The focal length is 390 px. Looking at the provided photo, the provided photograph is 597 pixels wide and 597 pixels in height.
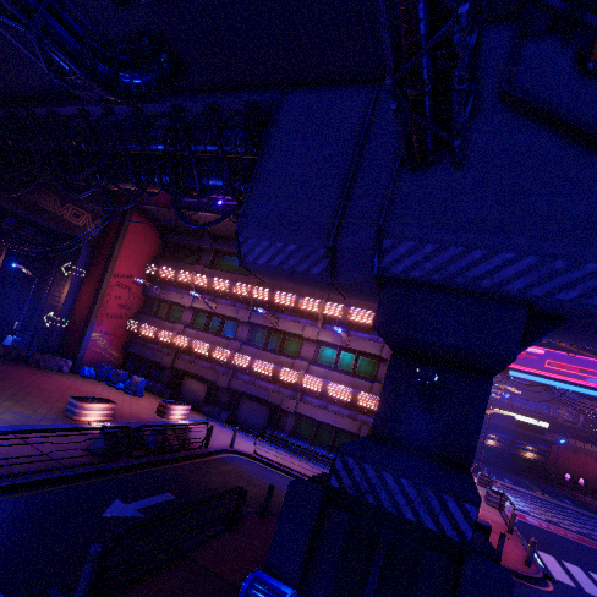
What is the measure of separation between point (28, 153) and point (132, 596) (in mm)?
20982

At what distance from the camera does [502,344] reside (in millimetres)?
7761

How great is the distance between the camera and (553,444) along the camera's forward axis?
5846 cm

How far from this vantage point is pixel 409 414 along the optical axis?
831cm

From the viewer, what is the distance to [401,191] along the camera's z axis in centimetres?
828

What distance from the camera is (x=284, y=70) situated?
36.9 feet

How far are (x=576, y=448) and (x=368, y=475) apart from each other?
213ft

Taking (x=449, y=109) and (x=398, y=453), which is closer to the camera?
(x=449, y=109)

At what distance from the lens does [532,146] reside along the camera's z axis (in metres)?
7.69

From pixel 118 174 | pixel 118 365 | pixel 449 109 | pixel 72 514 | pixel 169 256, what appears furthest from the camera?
pixel 169 256

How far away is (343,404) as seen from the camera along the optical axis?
926 inches

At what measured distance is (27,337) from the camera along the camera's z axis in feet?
88.1

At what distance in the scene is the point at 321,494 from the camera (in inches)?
299

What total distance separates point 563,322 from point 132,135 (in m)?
14.8

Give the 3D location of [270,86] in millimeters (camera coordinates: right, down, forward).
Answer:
(-885, -6258, 11996)

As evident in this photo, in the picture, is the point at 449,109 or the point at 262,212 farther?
the point at 262,212

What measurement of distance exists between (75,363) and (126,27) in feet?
71.3

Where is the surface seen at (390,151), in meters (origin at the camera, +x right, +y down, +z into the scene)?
(1.95, -3.17, 8.95)

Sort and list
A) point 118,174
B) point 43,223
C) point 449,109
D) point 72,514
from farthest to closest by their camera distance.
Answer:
1. point 43,223
2. point 118,174
3. point 72,514
4. point 449,109

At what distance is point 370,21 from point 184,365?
2339 cm

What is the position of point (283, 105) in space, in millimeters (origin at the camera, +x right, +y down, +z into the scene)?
(-511, -5566, 11761)

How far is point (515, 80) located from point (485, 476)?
34.0 metres

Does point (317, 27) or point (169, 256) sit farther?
point (169, 256)
